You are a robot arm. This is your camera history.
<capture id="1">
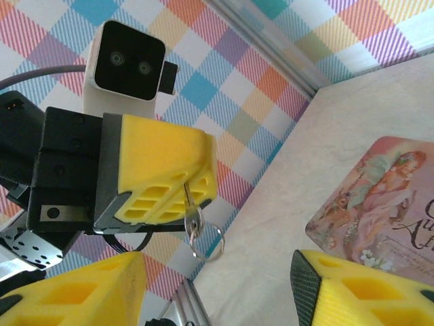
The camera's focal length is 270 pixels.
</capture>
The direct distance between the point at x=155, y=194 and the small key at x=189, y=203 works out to 1.8 cm.
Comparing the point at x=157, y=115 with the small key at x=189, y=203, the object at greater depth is the point at x=157, y=115.
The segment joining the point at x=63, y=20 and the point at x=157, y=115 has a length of 33.7 cm.
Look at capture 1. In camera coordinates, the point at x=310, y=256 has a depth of 8.3 cm.
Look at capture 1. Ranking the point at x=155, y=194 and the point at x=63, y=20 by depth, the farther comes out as the point at x=63, y=20.
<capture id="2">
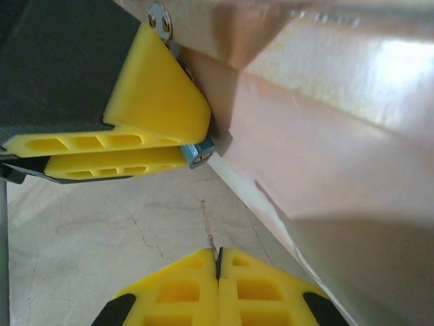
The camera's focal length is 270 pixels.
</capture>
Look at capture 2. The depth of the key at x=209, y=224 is 20.0 cm.
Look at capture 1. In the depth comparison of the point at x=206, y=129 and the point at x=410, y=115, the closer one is the point at x=410, y=115.
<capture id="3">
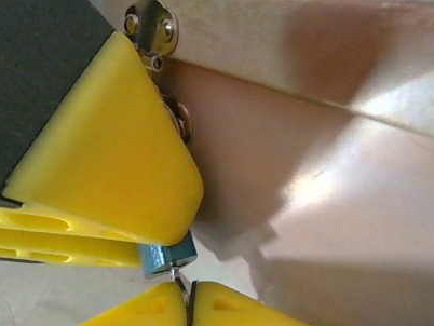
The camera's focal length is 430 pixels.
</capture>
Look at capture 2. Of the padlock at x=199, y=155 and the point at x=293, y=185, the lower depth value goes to the point at x=293, y=185.
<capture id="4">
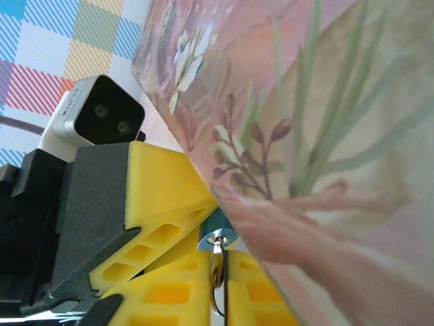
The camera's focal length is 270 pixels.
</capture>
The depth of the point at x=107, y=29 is 60.8 cm.
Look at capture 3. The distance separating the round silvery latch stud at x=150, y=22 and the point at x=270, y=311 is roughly 6.5 cm.
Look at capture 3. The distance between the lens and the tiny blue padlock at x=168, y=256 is 9.0 cm.
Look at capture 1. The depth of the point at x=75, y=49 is 69.6 cm.
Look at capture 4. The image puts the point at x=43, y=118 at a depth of 57.2 cm.
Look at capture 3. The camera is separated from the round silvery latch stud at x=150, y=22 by 9.3 cm.
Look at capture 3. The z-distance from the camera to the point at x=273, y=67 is 7.2 cm.
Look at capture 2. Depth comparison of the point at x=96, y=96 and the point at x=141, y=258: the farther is the point at x=141, y=258.
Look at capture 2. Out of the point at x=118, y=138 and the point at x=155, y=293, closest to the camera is the point at x=155, y=293.
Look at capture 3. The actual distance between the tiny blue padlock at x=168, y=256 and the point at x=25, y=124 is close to 4.1 cm.
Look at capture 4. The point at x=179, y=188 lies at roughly 9.2 cm from the camera.
